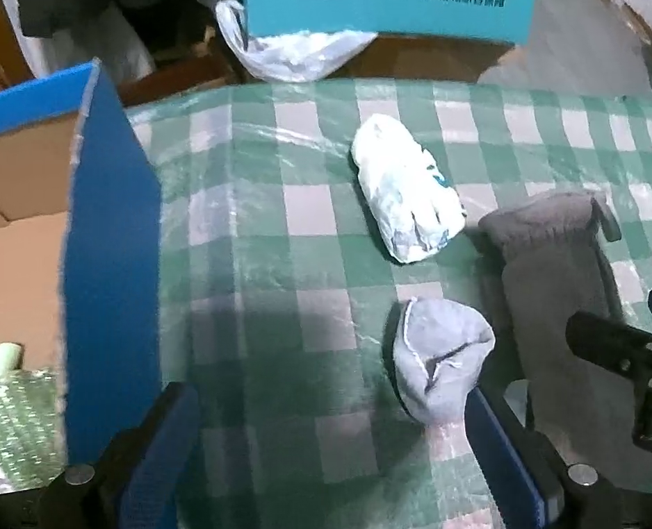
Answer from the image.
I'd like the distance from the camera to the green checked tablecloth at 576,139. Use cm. Depth: 30.7 cm.
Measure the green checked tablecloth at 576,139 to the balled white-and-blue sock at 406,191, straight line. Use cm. Approximately 20.1 cm.
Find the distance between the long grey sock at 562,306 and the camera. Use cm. Approximately 20.9 cm.
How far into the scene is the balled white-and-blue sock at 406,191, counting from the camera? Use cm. Estimated at 22.5 cm.
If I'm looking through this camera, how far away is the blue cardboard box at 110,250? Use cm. It's 16.2 cm away.
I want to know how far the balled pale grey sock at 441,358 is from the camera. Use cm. Estimated at 19.6 cm.
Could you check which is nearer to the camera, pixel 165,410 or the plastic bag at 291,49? Pixel 165,410, by the look of it.
